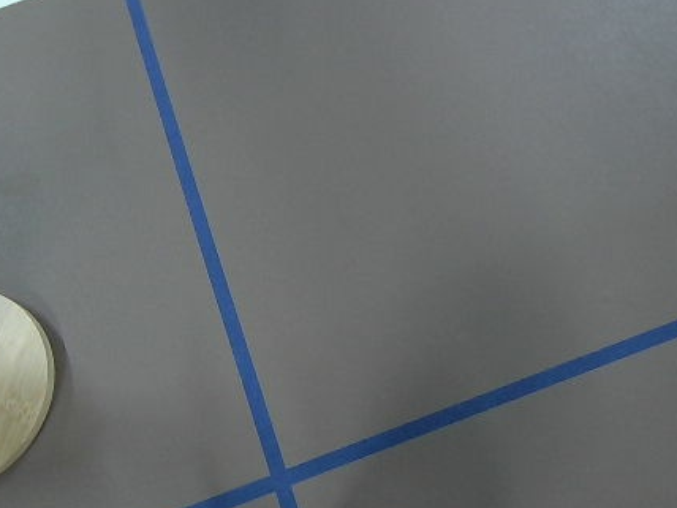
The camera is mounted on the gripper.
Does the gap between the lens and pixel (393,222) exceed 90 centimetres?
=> No
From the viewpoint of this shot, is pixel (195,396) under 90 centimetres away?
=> Yes
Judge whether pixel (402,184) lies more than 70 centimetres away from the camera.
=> No
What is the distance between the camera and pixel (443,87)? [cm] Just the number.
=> 51.1
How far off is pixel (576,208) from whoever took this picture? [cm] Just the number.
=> 47.3
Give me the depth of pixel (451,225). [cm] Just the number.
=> 48.0
